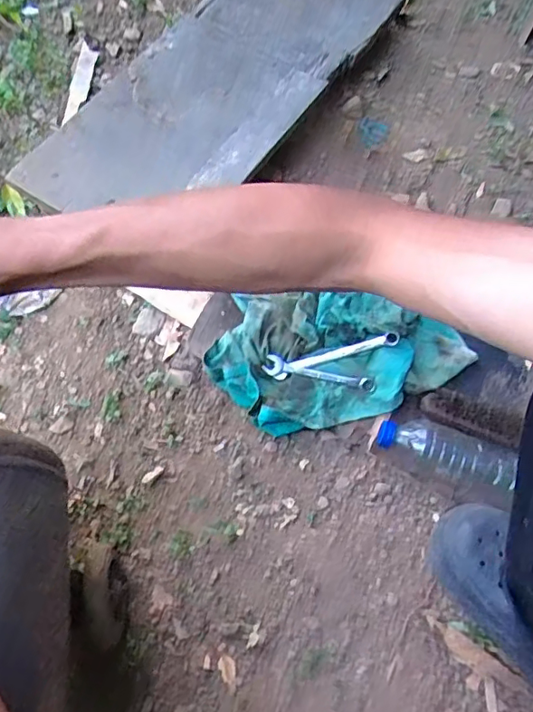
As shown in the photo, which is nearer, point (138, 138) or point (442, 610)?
point (442, 610)

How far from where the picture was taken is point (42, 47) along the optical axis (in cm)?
92.2

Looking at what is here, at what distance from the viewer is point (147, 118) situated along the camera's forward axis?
82.7 centimetres

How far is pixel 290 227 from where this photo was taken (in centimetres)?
33.9

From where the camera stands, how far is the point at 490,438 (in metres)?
0.680

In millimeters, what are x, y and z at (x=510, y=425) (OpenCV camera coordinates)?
(294, 83, 667)

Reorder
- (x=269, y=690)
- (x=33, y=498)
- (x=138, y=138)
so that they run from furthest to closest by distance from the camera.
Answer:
(x=138, y=138) → (x=269, y=690) → (x=33, y=498)

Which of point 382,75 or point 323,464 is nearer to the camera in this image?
point 323,464

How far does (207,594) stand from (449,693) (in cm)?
27.5

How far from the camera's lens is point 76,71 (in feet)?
2.980

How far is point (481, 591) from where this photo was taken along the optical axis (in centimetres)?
58.1

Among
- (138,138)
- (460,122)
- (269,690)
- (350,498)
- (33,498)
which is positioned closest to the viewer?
(33,498)

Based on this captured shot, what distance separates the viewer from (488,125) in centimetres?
92.3

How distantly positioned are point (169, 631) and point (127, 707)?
0.253 feet

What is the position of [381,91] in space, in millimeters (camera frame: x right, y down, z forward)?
(199, -459, 936)

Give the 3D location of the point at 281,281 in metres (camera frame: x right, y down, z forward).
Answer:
(0.010, -0.050, 0.363)

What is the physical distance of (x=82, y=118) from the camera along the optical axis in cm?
79.3

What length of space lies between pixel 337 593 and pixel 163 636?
196mm

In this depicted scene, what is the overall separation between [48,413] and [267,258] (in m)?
0.458

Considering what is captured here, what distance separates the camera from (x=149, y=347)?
0.742 metres

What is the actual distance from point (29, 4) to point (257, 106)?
49.9cm

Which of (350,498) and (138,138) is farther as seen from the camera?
(138,138)

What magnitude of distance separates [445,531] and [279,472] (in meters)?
0.200
